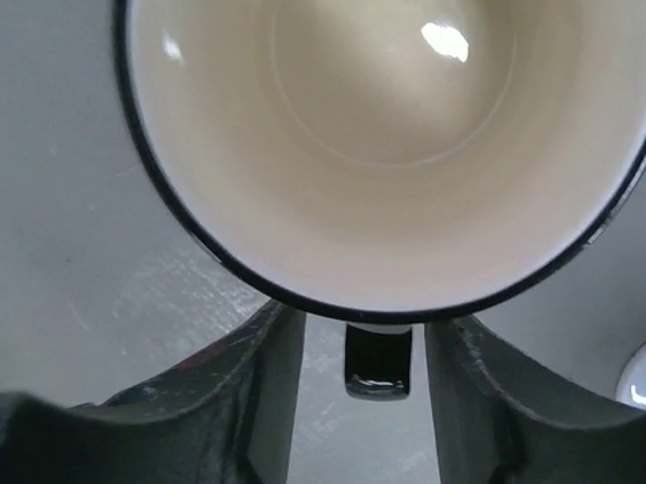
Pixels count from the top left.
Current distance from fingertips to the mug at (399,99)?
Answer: 0.059 meters.
